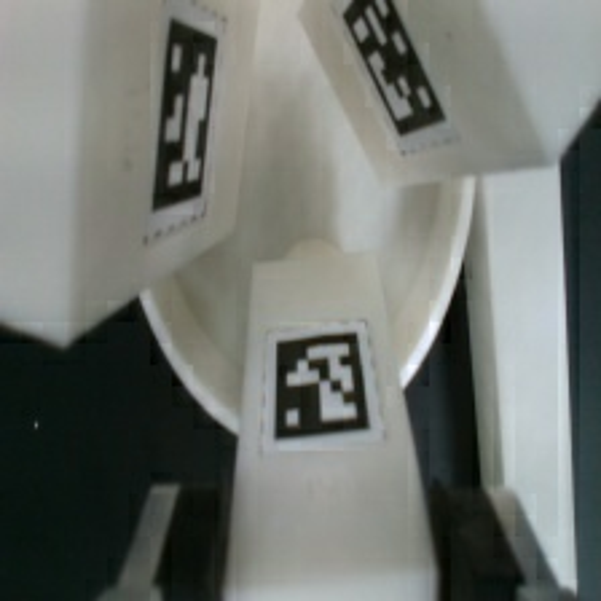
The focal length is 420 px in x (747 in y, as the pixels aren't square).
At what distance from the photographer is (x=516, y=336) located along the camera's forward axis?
12.6cm

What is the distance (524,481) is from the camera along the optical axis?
132mm

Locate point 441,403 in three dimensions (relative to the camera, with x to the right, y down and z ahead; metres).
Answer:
(0.052, 0.023, 0.163)

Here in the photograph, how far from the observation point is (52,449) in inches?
7.06

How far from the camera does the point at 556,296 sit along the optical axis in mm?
123

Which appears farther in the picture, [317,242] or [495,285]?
[317,242]

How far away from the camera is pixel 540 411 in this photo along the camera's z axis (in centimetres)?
12.9

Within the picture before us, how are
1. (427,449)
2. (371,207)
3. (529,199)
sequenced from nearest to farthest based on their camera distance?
(529,199) → (371,207) → (427,449)

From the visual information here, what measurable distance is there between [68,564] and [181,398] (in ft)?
0.235

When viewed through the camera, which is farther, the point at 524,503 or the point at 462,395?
the point at 462,395

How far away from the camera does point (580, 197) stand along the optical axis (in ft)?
0.480

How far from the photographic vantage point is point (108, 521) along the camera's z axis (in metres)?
0.183

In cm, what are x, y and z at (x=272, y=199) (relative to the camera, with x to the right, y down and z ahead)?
(-1.1, -1.9, 14.9)

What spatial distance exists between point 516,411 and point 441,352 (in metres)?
0.034

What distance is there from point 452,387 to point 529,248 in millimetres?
48

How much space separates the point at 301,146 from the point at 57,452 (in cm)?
12.7

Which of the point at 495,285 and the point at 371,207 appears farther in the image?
the point at 371,207

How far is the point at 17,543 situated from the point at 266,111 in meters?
0.157

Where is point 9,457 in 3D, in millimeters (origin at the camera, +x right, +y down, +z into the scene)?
(-127, 39, 182)

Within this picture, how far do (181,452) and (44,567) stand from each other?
2.91 inches

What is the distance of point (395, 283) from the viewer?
0.142 metres

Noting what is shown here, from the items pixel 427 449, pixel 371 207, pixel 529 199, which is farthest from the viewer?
pixel 427 449

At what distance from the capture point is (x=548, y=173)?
11.8 cm
